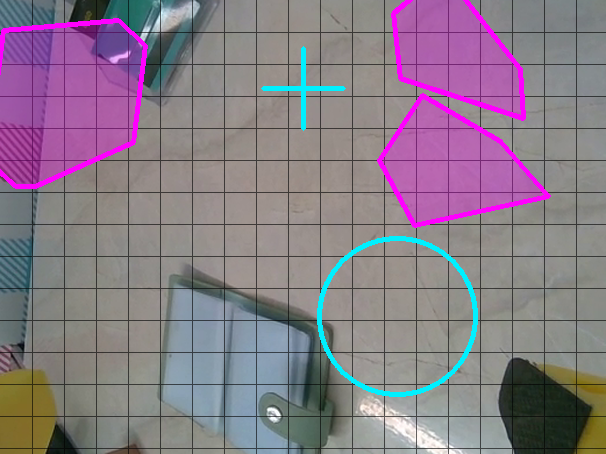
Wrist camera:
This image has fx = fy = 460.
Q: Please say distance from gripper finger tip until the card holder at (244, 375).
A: about 21.7 cm
